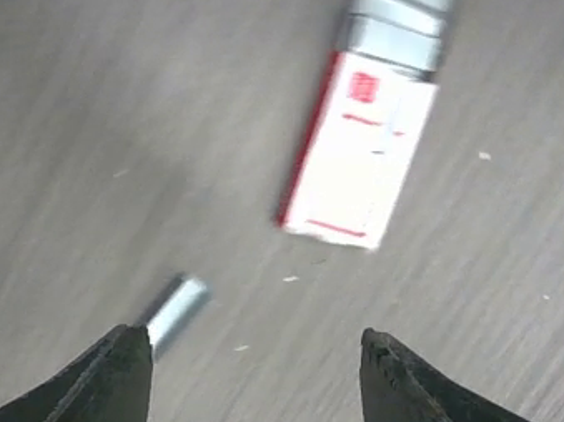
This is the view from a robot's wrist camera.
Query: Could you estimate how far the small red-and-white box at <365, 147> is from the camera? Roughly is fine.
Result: Roughly 245 mm from the viewpoint.
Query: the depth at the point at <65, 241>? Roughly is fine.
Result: Estimated at 233 mm.
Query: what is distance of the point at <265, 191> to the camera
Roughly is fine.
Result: Roughly 250 mm from the viewpoint.
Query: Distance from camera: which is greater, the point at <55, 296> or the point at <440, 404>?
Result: The point at <55, 296> is farther.
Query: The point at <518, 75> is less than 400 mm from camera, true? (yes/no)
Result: Yes
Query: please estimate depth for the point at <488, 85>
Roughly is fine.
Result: It's about 266 mm away.
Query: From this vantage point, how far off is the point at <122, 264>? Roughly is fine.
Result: Somewhere near 241 mm.
